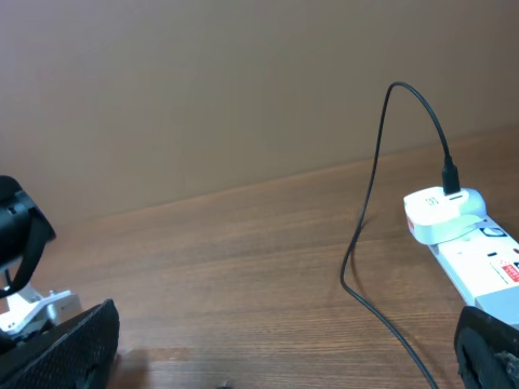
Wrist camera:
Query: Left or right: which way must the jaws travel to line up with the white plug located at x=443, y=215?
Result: Right
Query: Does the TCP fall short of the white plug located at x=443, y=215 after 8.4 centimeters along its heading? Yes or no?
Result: Yes
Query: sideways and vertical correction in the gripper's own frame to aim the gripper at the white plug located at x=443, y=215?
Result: 14.0 centimeters right and 7.9 centimeters down
